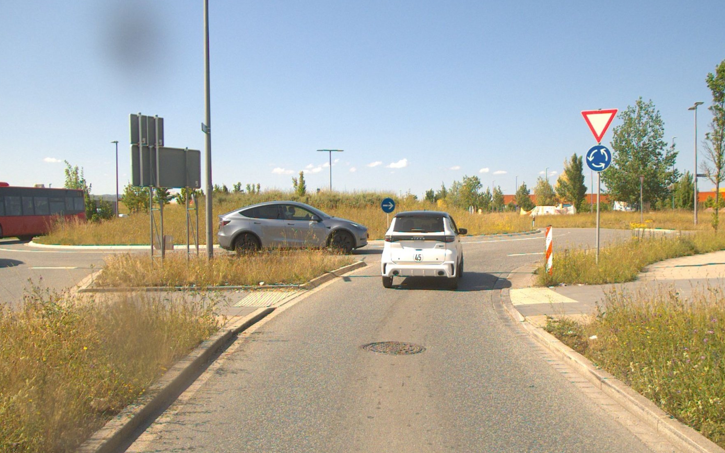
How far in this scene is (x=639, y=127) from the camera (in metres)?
61.8

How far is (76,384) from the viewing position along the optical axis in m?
4.79

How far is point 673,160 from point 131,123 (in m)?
57.9

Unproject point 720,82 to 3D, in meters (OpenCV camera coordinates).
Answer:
(12.60, -4.83, 23.05)

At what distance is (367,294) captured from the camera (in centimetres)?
1227

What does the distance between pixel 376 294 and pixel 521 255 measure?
26.9 feet

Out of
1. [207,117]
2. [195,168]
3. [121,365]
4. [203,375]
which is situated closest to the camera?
[121,365]

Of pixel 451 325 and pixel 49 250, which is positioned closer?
pixel 451 325

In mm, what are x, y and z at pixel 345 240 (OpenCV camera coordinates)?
(-539, 424, 20391)

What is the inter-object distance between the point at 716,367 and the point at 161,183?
1289 centimetres

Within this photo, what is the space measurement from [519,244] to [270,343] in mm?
16386

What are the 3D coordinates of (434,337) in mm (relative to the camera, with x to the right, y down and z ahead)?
(894, 1311, 8194)

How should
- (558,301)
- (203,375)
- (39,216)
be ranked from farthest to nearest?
(39,216), (558,301), (203,375)

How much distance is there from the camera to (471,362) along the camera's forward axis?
687 cm

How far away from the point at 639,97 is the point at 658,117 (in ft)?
8.22

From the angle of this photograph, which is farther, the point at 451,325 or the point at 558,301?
the point at 558,301

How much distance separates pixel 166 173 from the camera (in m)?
15.4

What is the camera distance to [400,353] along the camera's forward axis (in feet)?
24.1

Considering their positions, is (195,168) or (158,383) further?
(195,168)

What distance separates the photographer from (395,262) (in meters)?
12.9

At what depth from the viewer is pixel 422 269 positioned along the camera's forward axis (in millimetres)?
12813

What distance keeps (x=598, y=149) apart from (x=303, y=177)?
71.3 feet

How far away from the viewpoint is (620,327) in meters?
6.80
